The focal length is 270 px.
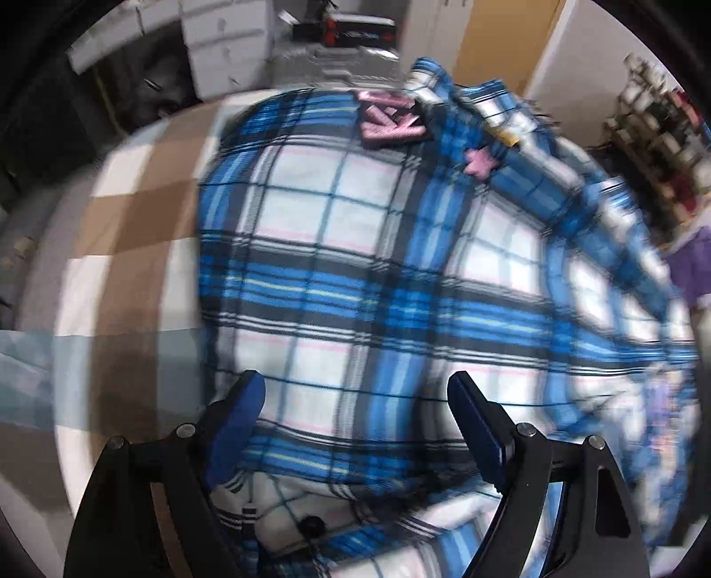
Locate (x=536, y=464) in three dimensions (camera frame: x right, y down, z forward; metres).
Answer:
(0.047, 0.043, 0.052)

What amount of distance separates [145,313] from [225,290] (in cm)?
5.9

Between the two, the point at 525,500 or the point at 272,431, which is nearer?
the point at 525,500

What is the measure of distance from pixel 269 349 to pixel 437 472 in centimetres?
10.1

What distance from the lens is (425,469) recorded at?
0.114 metres

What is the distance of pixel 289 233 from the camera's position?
5.01 inches

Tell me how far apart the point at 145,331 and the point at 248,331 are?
0.067 metres

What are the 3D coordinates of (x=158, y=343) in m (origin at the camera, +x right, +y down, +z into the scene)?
(-0.106, 0.021, 0.117)

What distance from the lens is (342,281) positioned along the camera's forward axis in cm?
12.9

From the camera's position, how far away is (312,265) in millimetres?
128

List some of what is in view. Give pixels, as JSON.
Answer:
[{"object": "large blue-and-white plaid shirt", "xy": [355, 244]}, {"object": "checked bed cover", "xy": [133, 222]}, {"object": "dark button", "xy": [311, 527]}]

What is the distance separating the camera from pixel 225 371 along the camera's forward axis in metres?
0.115

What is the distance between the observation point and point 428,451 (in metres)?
0.116

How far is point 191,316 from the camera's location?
0.124 meters

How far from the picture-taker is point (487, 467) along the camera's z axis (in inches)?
2.72

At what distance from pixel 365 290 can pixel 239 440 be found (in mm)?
86

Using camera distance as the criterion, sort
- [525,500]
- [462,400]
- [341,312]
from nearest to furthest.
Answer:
1. [525,500]
2. [462,400]
3. [341,312]
